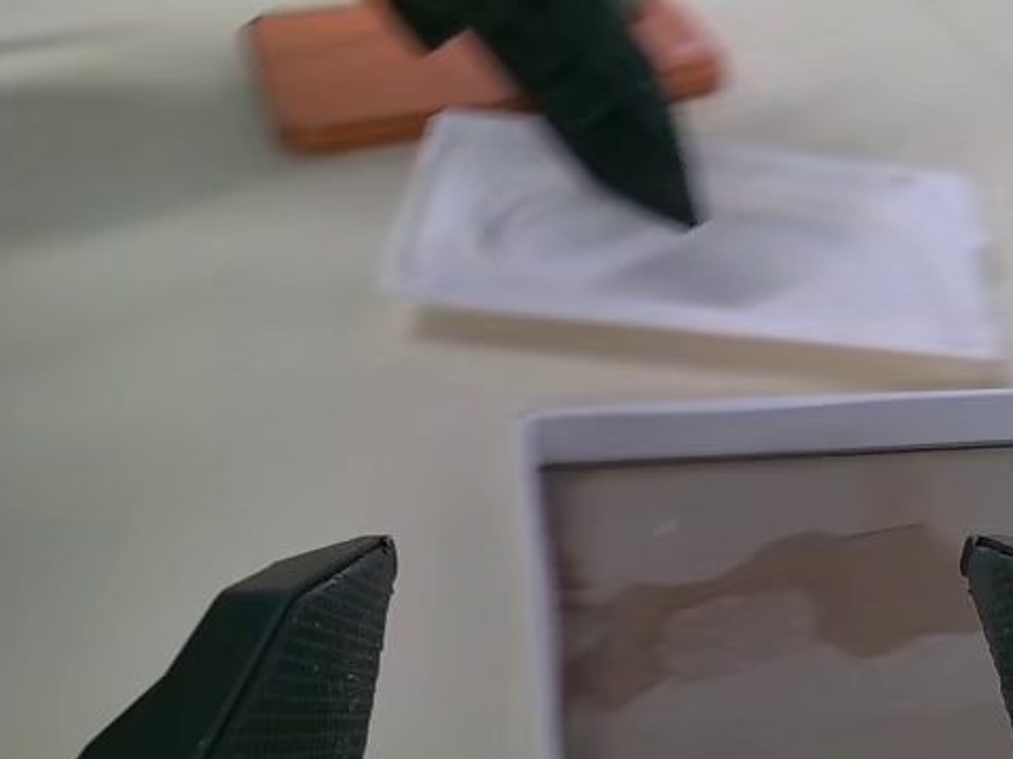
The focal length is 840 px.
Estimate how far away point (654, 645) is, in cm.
18.0
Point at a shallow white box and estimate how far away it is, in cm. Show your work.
Pixel: (827, 252)
Edges: (405, 203), (985, 263)
Span in the image = sqrt((985 - 405)^2 + (263 - 203)^2) = 583 px
True span ≈ 18.5 cm
Depth = focal length * true span / span in the image = 840 * 18.5 / 583 = 26.7 cm
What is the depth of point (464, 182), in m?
0.269
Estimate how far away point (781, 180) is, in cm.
28.1
